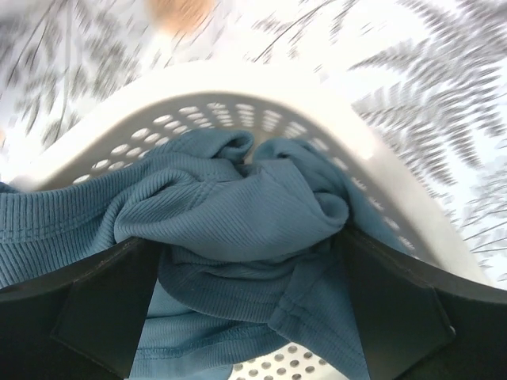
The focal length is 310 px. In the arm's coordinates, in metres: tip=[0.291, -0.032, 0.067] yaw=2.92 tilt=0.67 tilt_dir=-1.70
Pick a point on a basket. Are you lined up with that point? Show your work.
Basket: at (268, 100)
Spot straight below the gripper: (250, 233)
Error right in the picture ≈ 0.009 m
Error up in the picture ≈ 0.058 m
Picture right, in the arm's axes = (cos(yaw), sin(yaw)) = (cos(2.92), sin(2.92)) = (-0.976, 0.220)
Picture up, in the arm's axes = (-sin(yaw), cos(yaw)) = (-0.220, -0.976)
Move = error right · picture right + error up · picture up = 0.009 · (-0.976, 0.220) + 0.058 · (-0.220, -0.976) = (-0.022, -0.055) m
New position = tip + move = (0.291, -0.032) + (-0.022, -0.055) = (0.269, -0.087) m
Length of the move = √((-0.022)² + (-0.055)²) = 0.059 m
Lined up (within 0.02 m)? 0.059 ≥ 0.02, so no
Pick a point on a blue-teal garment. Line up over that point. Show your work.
Blue-teal garment: at (250, 276)
Spot straight below the gripper: (250, 233)
Error right in the picture ≈ 0.002 m
Error up in the picture ≈ -0.016 m
Picture right, in the arm's axes = (cos(yaw), sin(yaw)) = (cos(2.92), sin(2.92)) = (-0.976, 0.220)
Picture up, in the arm's axes = (-sin(yaw), cos(yaw)) = (-0.220, -0.976)
Move = error right · picture right + error up · picture up = 0.002 · (-0.976, 0.220) + (-0.016) · (-0.220, -0.976) = (0.002, 0.016) m
New position = tip + move = (0.291, -0.032) + (0.002, 0.016) = (0.293, -0.016) m
Length of the move = √(0.002² + 0.016²) = 0.016 m
Lined up to begin with (within 0.02 m)? 0.016 < 0.02, so yes
